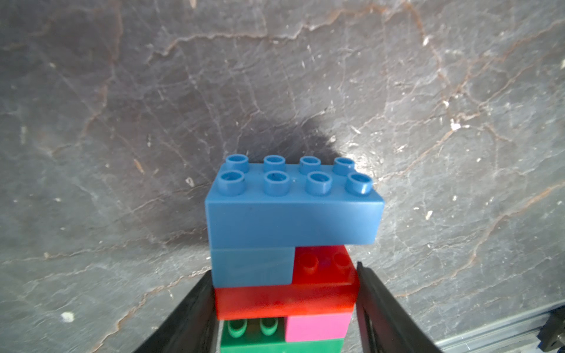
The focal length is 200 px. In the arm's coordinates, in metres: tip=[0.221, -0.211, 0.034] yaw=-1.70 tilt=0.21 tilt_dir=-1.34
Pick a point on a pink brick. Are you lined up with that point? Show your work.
Pink brick: at (326, 326)
Spot straight below the gripper: (285, 283)
Error right in the picture ≈ 0.017 m
Error up in the picture ≈ -0.013 m
Picture right, in the arm's axes = (cos(yaw), sin(yaw)) = (cos(-1.70), sin(-1.70)) = (-0.129, -0.992)
Picture up, in the arm's axes = (-sin(yaw), cos(yaw)) = (0.992, -0.129)
Move = error right × picture right + error up × picture up = 0.017 × (-0.129, -0.992) + (-0.013) × (0.992, -0.129) = (-0.015, -0.015) m
Target = tip + move = (0.221, -0.211) + (-0.015, -0.015) = (0.206, -0.226) m
Distance to move = √((-0.015)² + (-0.015)²) = 0.021 m
Lined up (within 0.02 m)? 0.021 ≥ 0.02, so no
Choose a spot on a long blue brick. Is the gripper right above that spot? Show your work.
Long blue brick: at (307, 217)
Spot straight below the gripper: (285, 283)
Error right in the picture ≈ 0.005 m
Error up in the picture ≈ 0.043 m
Picture right, in the arm's axes = (cos(yaw), sin(yaw)) = (cos(-1.70), sin(-1.70)) = (-0.129, -0.992)
Picture up, in the arm's axes = (-sin(yaw), cos(yaw)) = (0.992, -0.129)
Move = error right × picture right + error up × picture up = 0.005 × (-0.129, -0.992) + 0.043 × (0.992, -0.129) = (0.042, -0.011) m
Target = tip + move = (0.221, -0.211) + (0.042, -0.011) = (0.263, -0.222) m
Distance to move = √(0.042² + (-0.011)²) = 0.043 m
Lined up (within 0.02 m)? 0.043 ≥ 0.02, so no
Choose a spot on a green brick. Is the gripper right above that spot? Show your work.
Green brick: at (254, 342)
Spot straight below the gripper: (285, 283)
Error right in the picture ≈ -0.017 m
Error up in the picture ≈ -0.016 m
Picture right, in the arm's axes = (cos(yaw), sin(yaw)) = (cos(-1.70), sin(-1.70)) = (-0.129, -0.992)
Picture up, in the arm's axes = (-sin(yaw), cos(yaw)) = (0.992, -0.129)
Move = error right × picture right + error up × picture up = -0.017 × (-0.129, -0.992) + (-0.016) × (0.992, -0.129) = (-0.014, 0.019) m
Target = tip + move = (0.221, -0.211) + (-0.014, 0.019) = (0.207, -0.192) m
Distance to move = √((-0.014)² + 0.019²) = 0.024 m
Lined up (within 0.02 m)? 0.024 ≥ 0.02, so no
